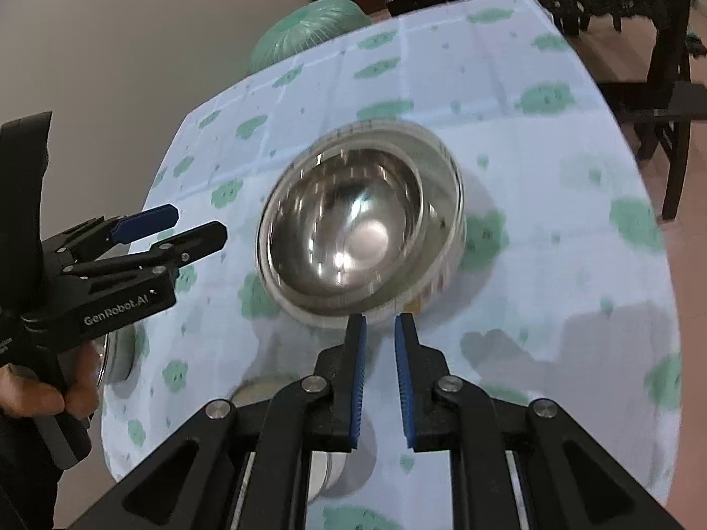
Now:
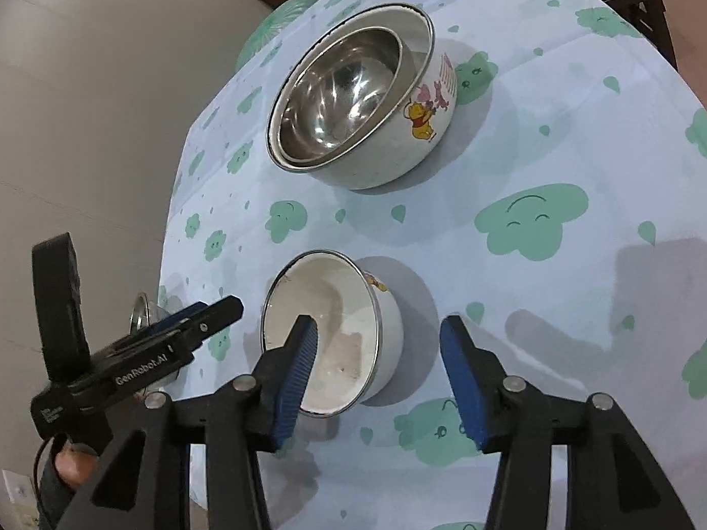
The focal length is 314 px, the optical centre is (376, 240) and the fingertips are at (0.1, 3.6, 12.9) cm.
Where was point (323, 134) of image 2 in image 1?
[313, 251]
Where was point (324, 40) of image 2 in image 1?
[343, 137]
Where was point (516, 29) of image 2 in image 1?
[546, 196]
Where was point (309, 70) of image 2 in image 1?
[319, 165]
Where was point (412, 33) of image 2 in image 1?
[439, 189]
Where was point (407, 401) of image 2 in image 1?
[338, 500]
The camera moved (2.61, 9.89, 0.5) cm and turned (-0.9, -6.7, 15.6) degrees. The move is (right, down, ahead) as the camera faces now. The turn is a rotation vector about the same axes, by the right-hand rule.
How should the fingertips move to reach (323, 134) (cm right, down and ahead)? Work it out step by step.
Match in image 1: (313, 251)
Lens distortion: small
With the camera's turn undone = (313, 251) rotated by (0.9, 6.7, -15.6) degrees = (355, 257)
Disparity in y = 257 − 134 = 123 px
Pixels from centre = 257 − 240 = 17 px
Depth = (focal length × move down − pixels from centre × move ahead) / disparity = (314 × 9.89 − 17 × 0.5) / 123 = (3105.46 − 8.5) / 123 = 3096.96 / 123 = 25.2 cm
Right of the camera ≈ -4.5 cm
Down from the camera ≈ -9.0 cm
From the fingertips = (right, down, depth) − fingertips = (-4.5, -9.0, 25.2) − (0.1, 3.6, 12.9) = (-4.6, -12.6, 12.3) cm
Would closing now pinch that exact spot? no
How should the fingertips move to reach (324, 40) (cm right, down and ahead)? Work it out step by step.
Match in image 1: (343, 137)
Lens distortion: too large to triangulate
Depth by eye ≈ 24.1 cm
Right of the camera ≈ -4.7 cm
Down from the camera ≈ -18.2 cm
From the fingertips = (right, down, depth) − fingertips = (-4.7, -18.2, 24.1) − (0.1, 3.6, 12.9) = (-4.8, -21.8, 11.2) cm
Would closing now pinch that exact spot? no
